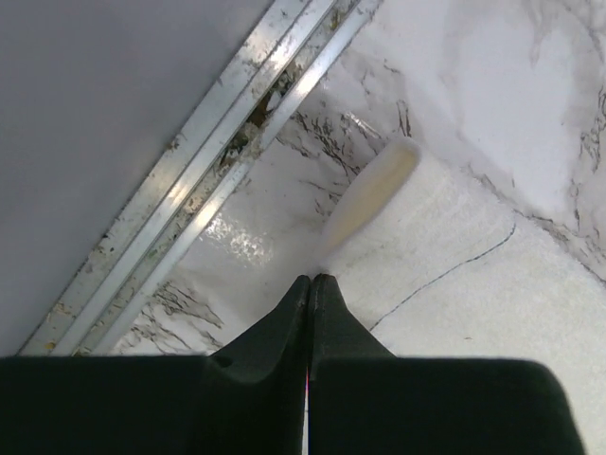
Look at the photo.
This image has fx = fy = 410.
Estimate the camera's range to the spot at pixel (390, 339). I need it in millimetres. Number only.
211
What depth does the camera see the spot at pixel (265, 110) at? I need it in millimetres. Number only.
210
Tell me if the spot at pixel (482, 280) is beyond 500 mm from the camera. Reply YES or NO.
NO.
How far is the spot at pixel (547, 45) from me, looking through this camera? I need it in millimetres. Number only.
192
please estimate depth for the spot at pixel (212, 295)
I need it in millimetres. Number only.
232
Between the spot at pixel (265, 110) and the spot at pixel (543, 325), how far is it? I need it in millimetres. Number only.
189
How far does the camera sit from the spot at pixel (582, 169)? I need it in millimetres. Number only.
207
